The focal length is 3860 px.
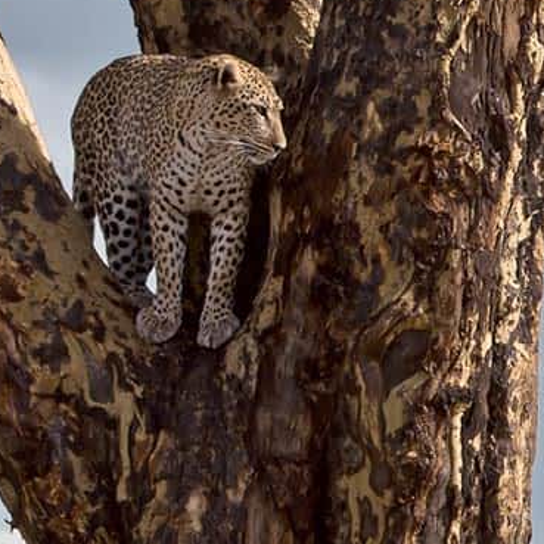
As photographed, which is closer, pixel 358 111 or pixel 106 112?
pixel 358 111

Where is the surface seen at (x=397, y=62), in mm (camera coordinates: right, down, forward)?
(440, -735, 13587)

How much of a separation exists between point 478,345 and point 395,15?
3.99 ft

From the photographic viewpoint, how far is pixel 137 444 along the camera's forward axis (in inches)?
545

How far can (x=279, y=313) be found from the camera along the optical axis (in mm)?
13695

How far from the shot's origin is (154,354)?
46.9 feet

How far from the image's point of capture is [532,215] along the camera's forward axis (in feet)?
46.6

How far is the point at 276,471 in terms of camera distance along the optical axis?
13475mm

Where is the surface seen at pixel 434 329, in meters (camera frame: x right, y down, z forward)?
(0.56, 0.20, 13.31)

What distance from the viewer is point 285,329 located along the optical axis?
44.7 feet

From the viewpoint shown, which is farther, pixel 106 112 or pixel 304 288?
pixel 106 112

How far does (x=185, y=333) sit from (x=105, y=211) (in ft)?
5.19

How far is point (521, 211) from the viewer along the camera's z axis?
14.0m

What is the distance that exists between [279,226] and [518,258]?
880mm

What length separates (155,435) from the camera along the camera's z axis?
1384 centimetres

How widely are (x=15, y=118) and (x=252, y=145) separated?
1.02 metres

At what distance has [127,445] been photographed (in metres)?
13.9

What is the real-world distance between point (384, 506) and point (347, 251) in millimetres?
894

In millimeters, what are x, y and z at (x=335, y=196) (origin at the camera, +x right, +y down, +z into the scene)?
(221, -262, 13492)

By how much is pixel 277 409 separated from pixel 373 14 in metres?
1.47
